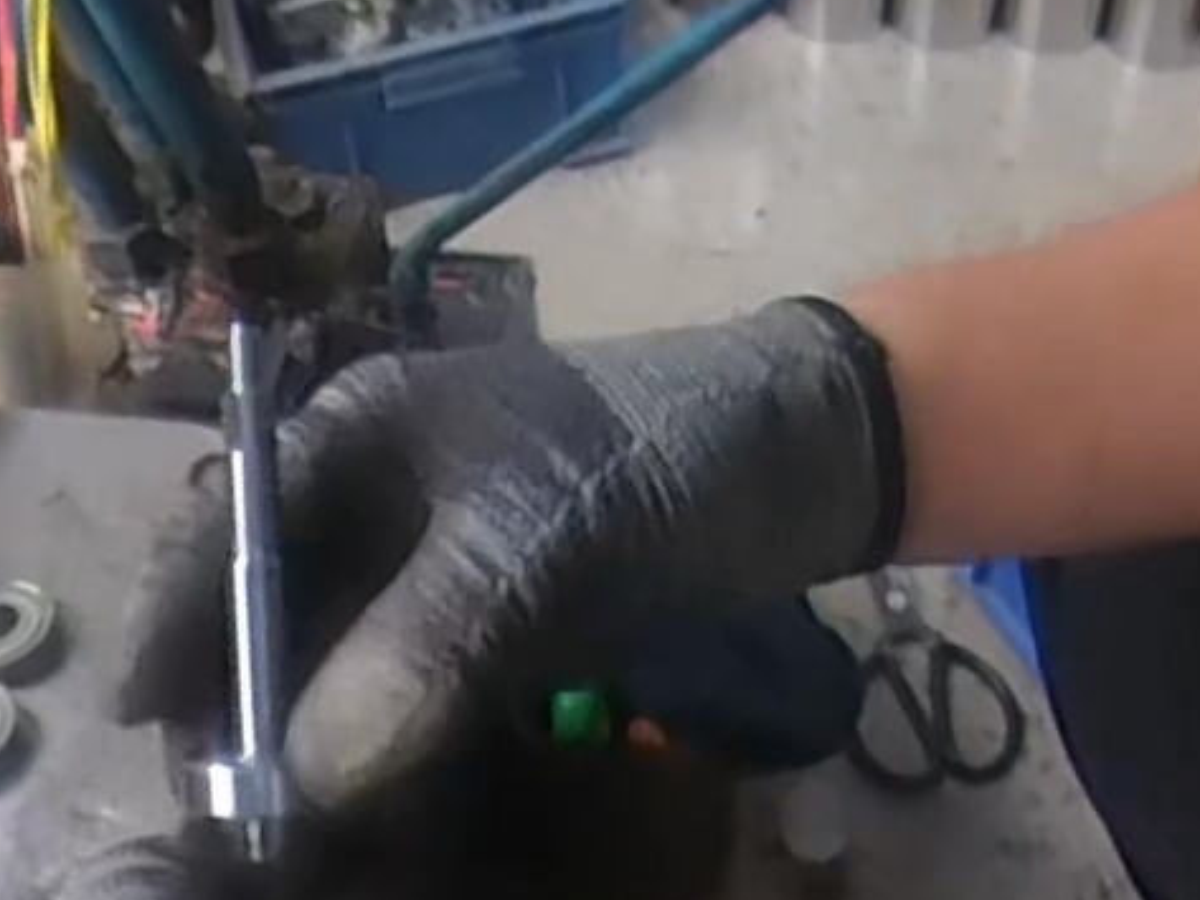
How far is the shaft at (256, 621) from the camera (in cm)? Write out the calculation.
Edges: (246, 319), (246, 856)
True size ≈ 10.2 cm
Size in the image = 856 − 319 = 537 px
Focal length ≈ 1650 px
Depth = focal length × true size ÷ size in the image = 1650 × 10.2 ÷ 537 = 31.3 cm
